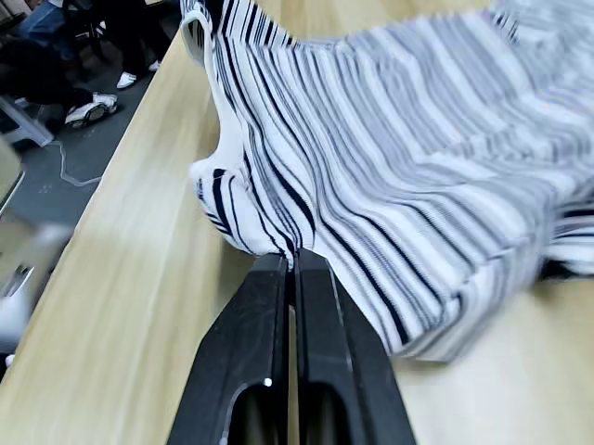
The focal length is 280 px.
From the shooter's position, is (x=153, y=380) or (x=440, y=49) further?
(x=440, y=49)

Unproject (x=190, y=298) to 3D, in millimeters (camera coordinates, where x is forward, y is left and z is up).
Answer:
(176, 66, -38)

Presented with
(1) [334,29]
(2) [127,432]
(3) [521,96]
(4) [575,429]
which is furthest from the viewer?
(1) [334,29]

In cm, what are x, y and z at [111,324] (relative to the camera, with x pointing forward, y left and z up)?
(18.0, 11.7, -5.5)

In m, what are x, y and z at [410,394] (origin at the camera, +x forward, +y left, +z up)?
(0.119, -0.049, -0.066)

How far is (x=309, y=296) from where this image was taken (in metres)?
0.068

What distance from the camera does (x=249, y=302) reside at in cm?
6.7

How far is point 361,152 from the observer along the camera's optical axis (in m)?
0.182

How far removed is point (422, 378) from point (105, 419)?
0.526 ft

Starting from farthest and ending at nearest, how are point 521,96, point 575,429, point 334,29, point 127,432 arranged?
point 334,29 > point 521,96 > point 127,432 > point 575,429

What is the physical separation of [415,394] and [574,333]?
7.7 centimetres

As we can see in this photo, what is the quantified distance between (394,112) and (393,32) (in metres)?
0.107

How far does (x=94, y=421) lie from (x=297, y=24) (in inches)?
18.50

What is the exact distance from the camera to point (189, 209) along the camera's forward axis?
8.85 inches

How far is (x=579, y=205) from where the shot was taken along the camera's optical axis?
13.8 cm

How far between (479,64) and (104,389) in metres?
0.336

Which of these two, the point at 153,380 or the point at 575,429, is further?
the point at 153,380

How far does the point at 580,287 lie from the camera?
0.133 metres

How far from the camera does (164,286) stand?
0.612 ft

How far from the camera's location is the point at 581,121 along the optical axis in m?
0.170

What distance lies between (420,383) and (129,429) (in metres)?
0.143

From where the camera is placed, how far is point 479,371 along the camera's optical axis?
121mm

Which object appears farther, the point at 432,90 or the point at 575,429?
the point at 432,90
